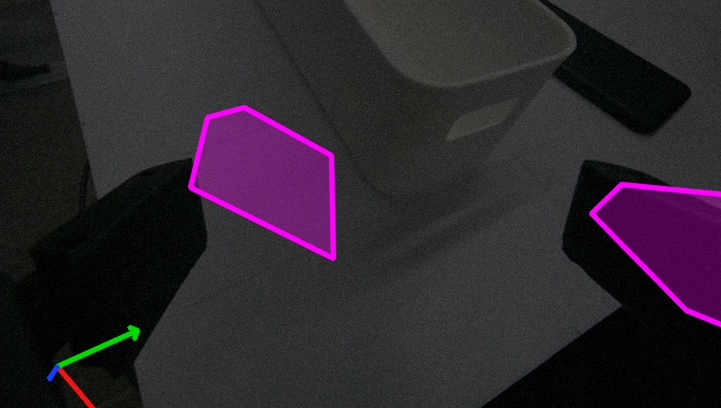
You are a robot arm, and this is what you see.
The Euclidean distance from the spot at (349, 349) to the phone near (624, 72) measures 31 centimetres.
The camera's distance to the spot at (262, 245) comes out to 20 centimetres.
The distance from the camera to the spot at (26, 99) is 108 centimetres.
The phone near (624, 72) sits 30 centimetres from the camera.
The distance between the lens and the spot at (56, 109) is 107 centimetres.
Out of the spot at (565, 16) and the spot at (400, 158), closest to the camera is the spot at (400, 158).
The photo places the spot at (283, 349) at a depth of 18 centimetres.
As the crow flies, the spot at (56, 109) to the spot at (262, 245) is 124 centimetres.
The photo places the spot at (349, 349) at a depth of 18 centimetres.
